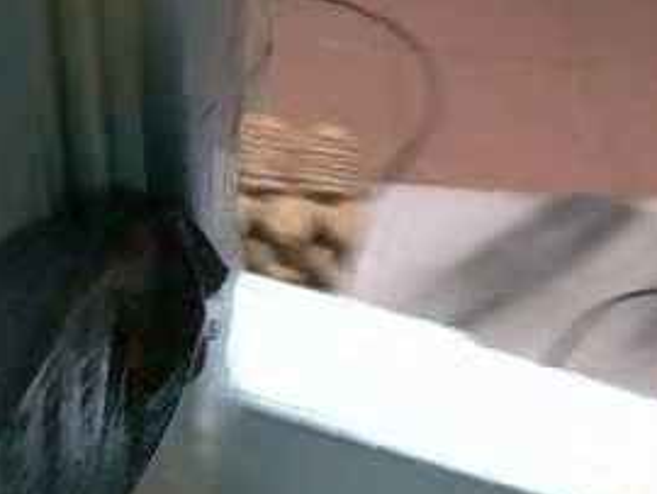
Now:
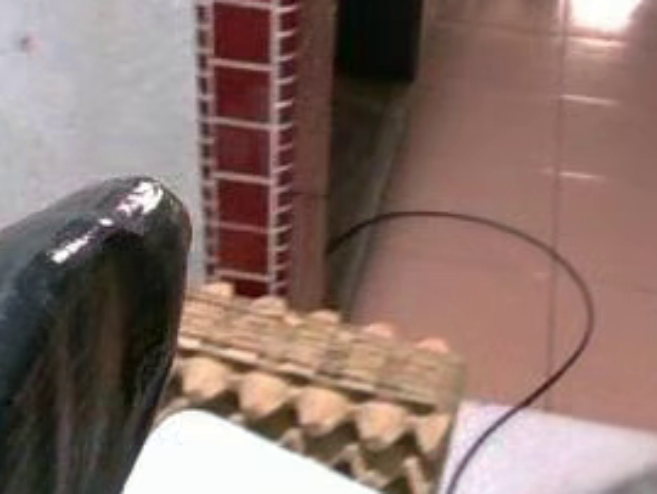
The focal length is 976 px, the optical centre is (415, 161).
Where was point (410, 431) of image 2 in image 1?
[320, 223]
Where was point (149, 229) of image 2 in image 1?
on the gripper
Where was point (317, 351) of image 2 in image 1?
hidden
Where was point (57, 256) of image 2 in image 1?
on the gripper
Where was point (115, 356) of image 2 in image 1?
on the gripper
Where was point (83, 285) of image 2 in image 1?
on the gripper
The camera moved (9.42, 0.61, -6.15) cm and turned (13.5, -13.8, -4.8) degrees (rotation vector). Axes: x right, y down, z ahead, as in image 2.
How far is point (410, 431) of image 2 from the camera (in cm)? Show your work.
In image 1: (320, 223)
Lens distortion: small
Without the rotation = (320, 223) rotated by (-13.5, 13.8, 4.8) degrees = (543, 465)
Shift in x = 543 - 410 = 133 px
Pixels from centre = 543 - 415 = 128 px
Depth = (focal length · move right - pixels from centre · move ahead) / shift = (976 · 9.42 - 128 · (-6.15)) / 133 = (9193.92 - (-787.2)) / 133 = 9981.12 / 133 = 75.0 cm
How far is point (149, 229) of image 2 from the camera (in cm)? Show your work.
In image 1: it moves with the camera, so can't triangulate
Estimated depth ≈ 9.1 cm
